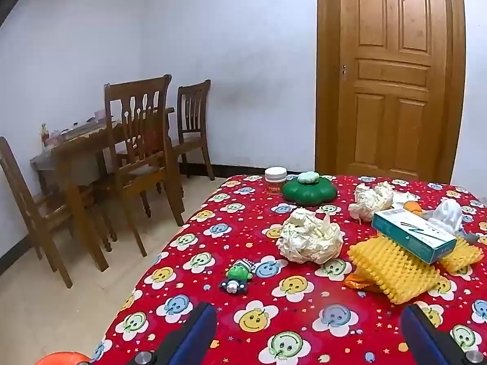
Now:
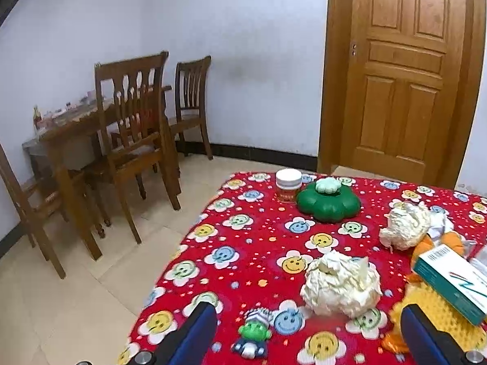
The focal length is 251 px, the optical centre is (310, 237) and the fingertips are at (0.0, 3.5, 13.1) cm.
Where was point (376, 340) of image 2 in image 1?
[341, 281]
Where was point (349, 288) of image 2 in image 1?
[315, 237]
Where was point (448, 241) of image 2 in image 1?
[407, 207]
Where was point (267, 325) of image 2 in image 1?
[249, 269]
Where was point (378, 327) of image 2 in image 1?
[344, 273]
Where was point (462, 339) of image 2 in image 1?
[420, 280]
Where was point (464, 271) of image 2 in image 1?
[417, 222]
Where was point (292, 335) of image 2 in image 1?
[269, 278]
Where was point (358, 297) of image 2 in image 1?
[322, 243]
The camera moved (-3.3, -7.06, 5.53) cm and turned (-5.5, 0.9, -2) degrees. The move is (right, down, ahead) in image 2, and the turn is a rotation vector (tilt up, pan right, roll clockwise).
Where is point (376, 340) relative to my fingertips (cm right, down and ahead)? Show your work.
Match in image 1: (341, 281)
Lens distortion: too large to triangulate
Depth ≈ 20.8 cm
Right of the camera ≈ 6.0 cm
Down from the camera ≈ 9.4 cm
Offset = (right, down, depth) − fingertips = (6.0, 9.4, 20.8) − (0.0, 3.5, 13.1) = (6.0, 5.9, 7.7) cm
Between the fingers? no
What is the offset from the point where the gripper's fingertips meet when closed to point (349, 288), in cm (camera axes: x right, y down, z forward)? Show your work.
Match in image 1: (315, 237)
Lens distortion: small
Corrected for the turn = (315, 237) rotated by (5.5, -0.9, 2) degrees = (311, 213)
Parallax in y = 213 − 288 = -75 px
Pixels from centre = 213 − 237 = -24 px
Depth = (focal length × move down − pixels from centre × move ahead) ÷ parallax = (251 × (-7.06) − (-24) × 5.53) ÷ (-75) = (-1772.06 − (-132.72)) ÷ (-75) = -1639.34 ÷ (-75) = 21.9 cm
Right of the camera ≈ 3.5 cm
Down from the camera ≈ 4.6 cm
Offset = (right, down, depth) − fingertips = (3.5, 4.6, 21.9) − (0.0, 3.5, 13.1) = (3.5, 1.1, 8.8) cm
Between the fingers? no
